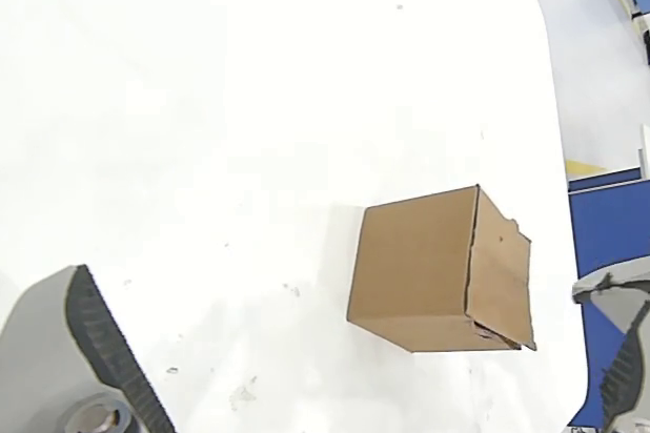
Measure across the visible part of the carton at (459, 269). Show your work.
True size ~ 11.3 cm
Opposite edges: (352, 274), (529, 266)
Size in pixels = sqrt((529 - 352)**2 + (274 - 266)**2) = 177 px
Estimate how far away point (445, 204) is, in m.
0.298
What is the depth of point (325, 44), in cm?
31.4
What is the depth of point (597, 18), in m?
4.286
